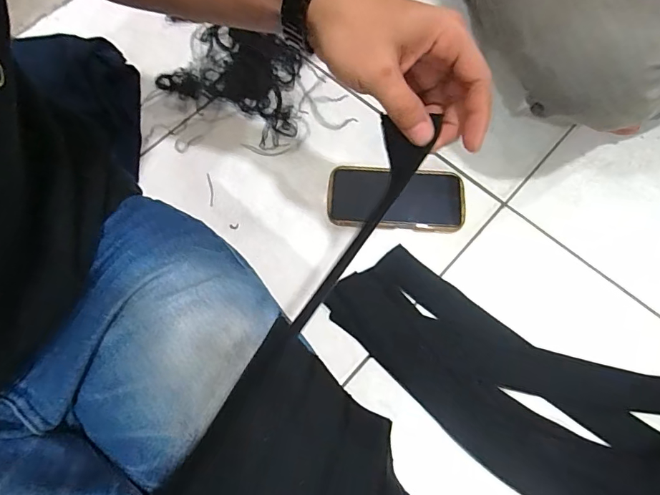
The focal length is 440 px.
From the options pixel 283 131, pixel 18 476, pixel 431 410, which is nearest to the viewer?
pixel 18 476

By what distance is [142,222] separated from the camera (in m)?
0.39

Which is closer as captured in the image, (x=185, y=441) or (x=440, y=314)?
(x=185, y=441)

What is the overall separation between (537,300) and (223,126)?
456mm

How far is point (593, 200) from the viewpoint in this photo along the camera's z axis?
555 mm

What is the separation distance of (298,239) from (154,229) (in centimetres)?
18.7

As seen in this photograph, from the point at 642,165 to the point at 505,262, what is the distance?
0.23 meters

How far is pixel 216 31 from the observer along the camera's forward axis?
2.153 feet

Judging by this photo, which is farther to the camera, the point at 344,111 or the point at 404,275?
the point at 344,111

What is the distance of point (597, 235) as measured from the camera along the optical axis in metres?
0.53

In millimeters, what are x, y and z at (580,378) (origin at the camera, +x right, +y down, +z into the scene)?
(271, 141, 472)

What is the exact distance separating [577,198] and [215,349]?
47.9 centimetres

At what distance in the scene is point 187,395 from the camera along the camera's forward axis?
0.33 meters

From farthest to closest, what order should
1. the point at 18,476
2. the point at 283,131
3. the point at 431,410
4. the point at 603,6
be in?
the point at 283,131 → the point at 431,410 → the point at 603,6 → the point at 18,476

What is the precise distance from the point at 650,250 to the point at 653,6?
0.946ft

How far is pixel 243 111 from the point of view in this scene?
0.60 metres

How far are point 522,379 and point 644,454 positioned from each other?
0.13 metres

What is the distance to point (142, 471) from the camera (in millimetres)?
344

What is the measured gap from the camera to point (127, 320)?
1.110 feet

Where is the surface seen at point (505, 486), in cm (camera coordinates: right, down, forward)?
(17.5, 24.0, 43.8)

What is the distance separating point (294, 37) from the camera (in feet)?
0.99

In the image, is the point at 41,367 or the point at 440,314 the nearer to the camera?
the point at 41,367

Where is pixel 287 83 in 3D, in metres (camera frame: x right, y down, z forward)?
(-0.061, -0.234, 0.622)
